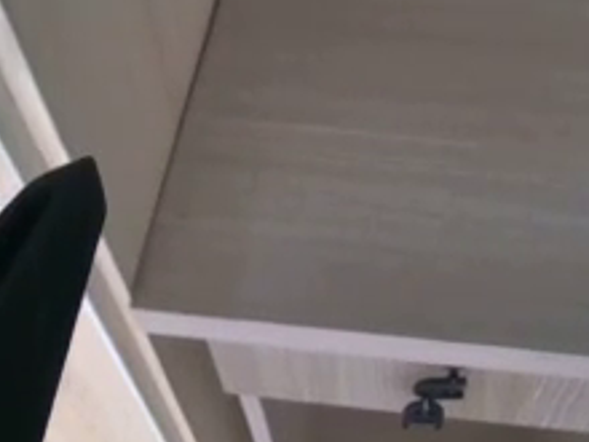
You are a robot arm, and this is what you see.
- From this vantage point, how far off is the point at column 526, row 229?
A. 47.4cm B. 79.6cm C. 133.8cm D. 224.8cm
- A.
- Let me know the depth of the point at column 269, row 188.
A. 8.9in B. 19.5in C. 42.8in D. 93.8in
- B.
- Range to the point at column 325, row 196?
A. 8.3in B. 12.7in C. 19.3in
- C.
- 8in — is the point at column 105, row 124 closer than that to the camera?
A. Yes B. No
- B.
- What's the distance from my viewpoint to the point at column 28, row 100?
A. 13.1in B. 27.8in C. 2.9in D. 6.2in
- A.
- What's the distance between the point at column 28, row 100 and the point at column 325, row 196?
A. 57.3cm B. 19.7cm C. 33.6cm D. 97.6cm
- B.
